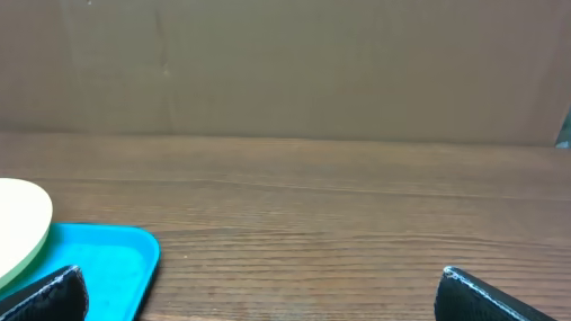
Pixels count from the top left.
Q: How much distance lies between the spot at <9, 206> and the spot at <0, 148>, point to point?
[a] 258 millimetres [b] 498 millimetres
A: [a] 258 millimetres
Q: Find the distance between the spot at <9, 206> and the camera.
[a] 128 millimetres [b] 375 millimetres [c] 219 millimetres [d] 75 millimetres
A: [b] 375 millimetres
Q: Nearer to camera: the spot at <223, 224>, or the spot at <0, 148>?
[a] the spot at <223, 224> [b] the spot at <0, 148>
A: [a] the spot at <223, 224>
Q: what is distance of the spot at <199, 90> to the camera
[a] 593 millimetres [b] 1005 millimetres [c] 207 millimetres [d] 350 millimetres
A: [a] 593 millimetres
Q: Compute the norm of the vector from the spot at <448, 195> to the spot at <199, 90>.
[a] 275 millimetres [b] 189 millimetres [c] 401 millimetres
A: [c] 401 millimetres
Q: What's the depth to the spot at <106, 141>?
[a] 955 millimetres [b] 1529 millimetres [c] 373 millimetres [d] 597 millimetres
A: [d] 597 millimetres
